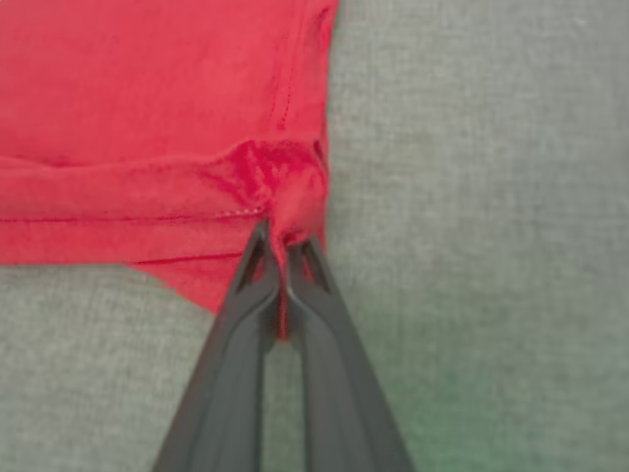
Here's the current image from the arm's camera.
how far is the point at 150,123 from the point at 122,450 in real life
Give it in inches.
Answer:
roughly 3.6 in
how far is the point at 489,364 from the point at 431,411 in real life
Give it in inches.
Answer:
roughly 0.7 in
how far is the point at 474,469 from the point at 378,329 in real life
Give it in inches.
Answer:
roughly 1.4 in
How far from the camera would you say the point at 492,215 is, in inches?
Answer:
roughly 4.5 in
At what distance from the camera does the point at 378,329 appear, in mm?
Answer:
roughly 102 mm
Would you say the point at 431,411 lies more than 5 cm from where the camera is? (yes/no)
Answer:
yes
